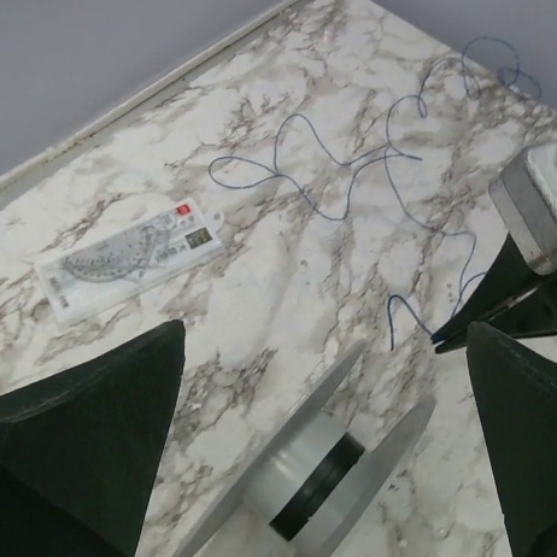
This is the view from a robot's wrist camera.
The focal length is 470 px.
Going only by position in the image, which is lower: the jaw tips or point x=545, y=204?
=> the jaw tips
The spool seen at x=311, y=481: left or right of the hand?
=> left
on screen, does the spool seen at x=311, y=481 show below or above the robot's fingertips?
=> below
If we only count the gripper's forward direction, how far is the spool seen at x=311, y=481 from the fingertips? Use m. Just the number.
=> 0.009
